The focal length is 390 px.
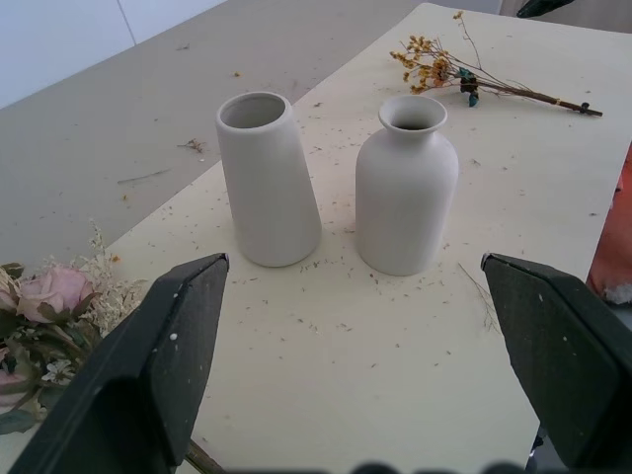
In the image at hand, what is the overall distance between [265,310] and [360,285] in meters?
0.084

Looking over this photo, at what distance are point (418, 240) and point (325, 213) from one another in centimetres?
11.5

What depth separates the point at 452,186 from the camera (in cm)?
28.0

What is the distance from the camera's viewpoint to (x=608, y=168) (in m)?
0.409

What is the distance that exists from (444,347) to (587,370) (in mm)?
240

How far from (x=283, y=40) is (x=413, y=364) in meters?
0.590

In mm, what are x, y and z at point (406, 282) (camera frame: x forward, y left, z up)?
(332, -76, -35)

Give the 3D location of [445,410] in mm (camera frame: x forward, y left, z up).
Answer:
(263, -87, -115)

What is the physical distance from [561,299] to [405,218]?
217 millimetres

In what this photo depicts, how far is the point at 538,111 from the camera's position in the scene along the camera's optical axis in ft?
1.588

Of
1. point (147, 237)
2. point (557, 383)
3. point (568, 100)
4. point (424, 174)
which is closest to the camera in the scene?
point (557, 383)

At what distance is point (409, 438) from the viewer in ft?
0.832

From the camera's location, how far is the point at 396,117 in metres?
0.275

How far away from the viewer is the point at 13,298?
0.822 ft

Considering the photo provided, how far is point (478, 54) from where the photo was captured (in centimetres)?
58.9

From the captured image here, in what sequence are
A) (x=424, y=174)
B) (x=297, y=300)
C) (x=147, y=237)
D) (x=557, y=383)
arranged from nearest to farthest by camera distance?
1. (x=557, y=383)
2. (x=424, y=174)
3. (x=297, y=300)
4. (x=147, y=237)

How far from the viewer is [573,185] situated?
39.6cm

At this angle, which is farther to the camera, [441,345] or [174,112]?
[174,112]

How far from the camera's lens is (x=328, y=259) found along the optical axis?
35.5 cm

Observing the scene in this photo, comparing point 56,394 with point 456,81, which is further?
point 456,81

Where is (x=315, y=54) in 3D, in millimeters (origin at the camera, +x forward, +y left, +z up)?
(620, 3, 300)

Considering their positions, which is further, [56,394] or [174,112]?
[174,112]

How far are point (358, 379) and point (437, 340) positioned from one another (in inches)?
2.69
